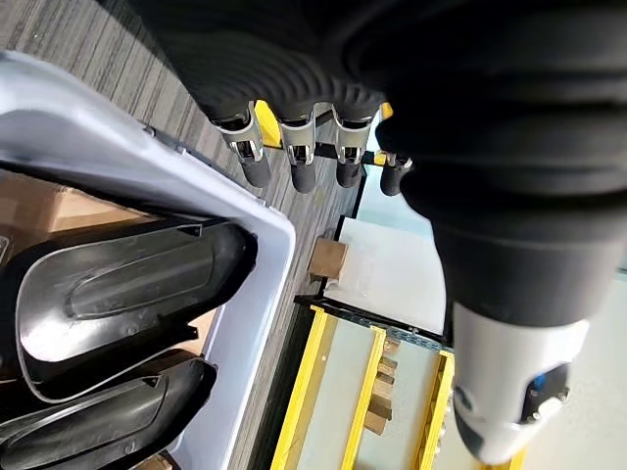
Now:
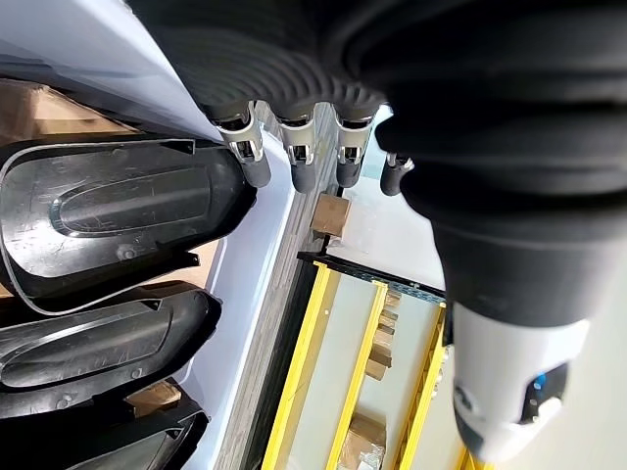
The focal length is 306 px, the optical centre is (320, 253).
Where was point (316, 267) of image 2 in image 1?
[313, 312]
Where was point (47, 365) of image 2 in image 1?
[44, 447]
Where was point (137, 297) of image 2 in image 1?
[136, 375]
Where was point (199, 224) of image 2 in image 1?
[200, 293]
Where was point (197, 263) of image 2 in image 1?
[195, 336]
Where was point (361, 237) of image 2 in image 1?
[358, 280]
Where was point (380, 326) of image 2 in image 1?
[379, 375]
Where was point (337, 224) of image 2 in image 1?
[334, 267]
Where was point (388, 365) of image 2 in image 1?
[388, 418]
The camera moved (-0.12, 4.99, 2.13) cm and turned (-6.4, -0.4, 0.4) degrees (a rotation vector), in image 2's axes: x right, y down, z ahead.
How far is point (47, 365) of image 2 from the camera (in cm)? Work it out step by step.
Same point in image 1: (44, 447)
Lens distortion: small
Without the rotation = (44, 447) rotated by (6.4, 0.4, -0.4) degrees = (66, 403)
Disparity in y = 403 - 365 = 38 px
Pixels from centre = 403 - 253 = 150 px
Depth = (focal length * move down - pixels from centre * move ahead) / disparity = (306 * 4.99 - 150 * 2.13) / 38 = (1526.94 - 319.5) / 38 = 1207.44 / 38 = 31.8 cm
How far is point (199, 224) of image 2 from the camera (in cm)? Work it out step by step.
Same point in image 1: (200, 293)
Lens distortion: small
Without the rotation = (200, 293) rotated by (6.4, 0.4, -0.4) degrees = (204, 259)
Disparity in y = 259 - 224 = 35 px
Pixels from centre = 259 - 253 = 6 px
Depth = (focal length * move down - pixels from centre * move ahead) / disparity = (306 * 4.99 - 6 * 2.13) / 35 = (1526.94 - 12.78) / 35 = 1514.16 / 35 = 43.3 cm
